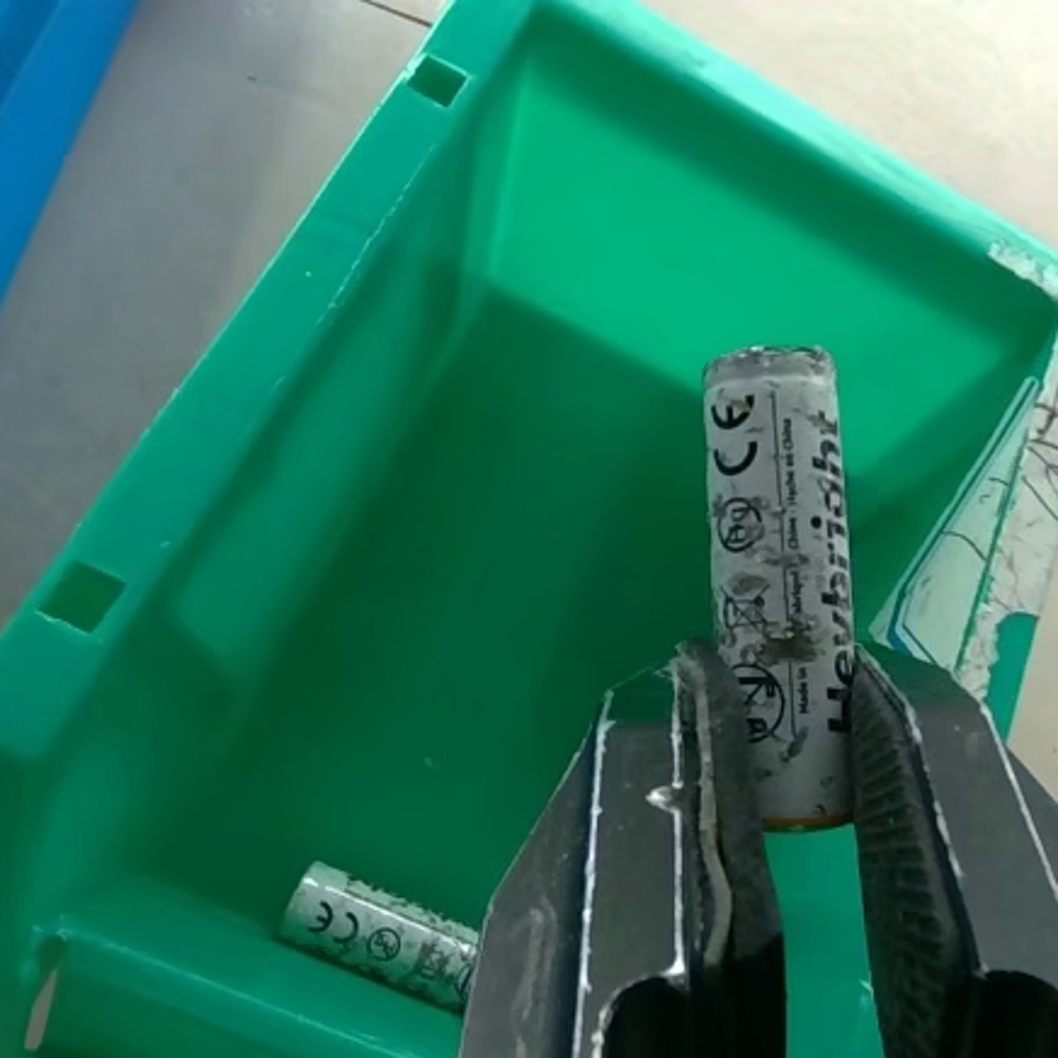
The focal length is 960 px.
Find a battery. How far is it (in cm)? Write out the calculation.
Location: (775, 586)
Edge pixels: (765, 347), (798, 826)
Size in pixels = √((798 - 765)² + (826 - 347)²) = 480 px
True size ≈ 5.1 cm
Depth = focal length × true size / size in pixels = 960 × 5.1 / 480 = 10.2 cm
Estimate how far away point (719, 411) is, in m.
0.105
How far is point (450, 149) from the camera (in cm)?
13.9
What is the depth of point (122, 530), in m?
0.104
